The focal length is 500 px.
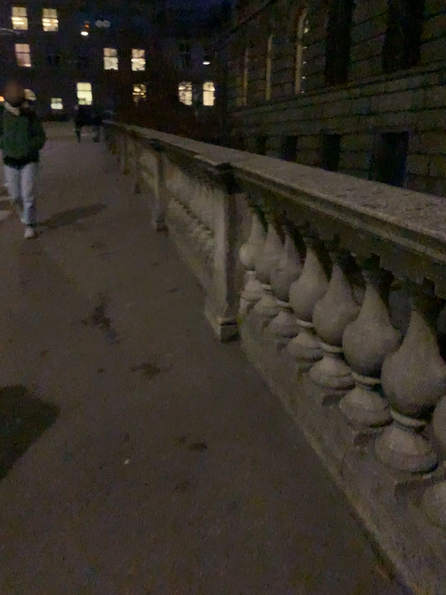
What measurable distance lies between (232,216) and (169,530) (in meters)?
1.73

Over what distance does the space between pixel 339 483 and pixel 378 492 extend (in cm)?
25

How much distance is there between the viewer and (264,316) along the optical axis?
2.64 metres

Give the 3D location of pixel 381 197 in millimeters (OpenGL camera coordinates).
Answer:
(453, 266, -1419)

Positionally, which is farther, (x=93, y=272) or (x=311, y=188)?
(x=93, y=272)

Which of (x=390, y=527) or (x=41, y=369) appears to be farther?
(x=41, y=369)

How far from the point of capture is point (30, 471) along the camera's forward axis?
1942 mm

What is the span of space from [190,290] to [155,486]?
2.10 meters

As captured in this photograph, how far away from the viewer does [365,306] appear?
1667 millimetres

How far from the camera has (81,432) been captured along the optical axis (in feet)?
7.15

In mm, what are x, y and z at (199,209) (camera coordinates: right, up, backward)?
(-193, 707, -4309)

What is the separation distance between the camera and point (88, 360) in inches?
111

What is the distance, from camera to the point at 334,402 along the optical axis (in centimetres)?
195

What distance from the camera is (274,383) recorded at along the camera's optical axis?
2402mm

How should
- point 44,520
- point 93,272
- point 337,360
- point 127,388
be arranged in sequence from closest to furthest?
point 44,520, point 337,360, point 127,388, point 93,272

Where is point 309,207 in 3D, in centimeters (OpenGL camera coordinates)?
(31, 30, -177)

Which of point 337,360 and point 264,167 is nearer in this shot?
point 337,360

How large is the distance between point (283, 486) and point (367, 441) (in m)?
0.37

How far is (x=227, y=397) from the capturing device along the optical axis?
2.44 m

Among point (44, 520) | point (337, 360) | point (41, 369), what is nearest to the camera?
point (44, 520)

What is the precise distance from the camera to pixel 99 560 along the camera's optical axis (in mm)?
1561

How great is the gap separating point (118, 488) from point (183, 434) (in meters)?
0.39

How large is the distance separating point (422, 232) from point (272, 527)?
1.09 metres
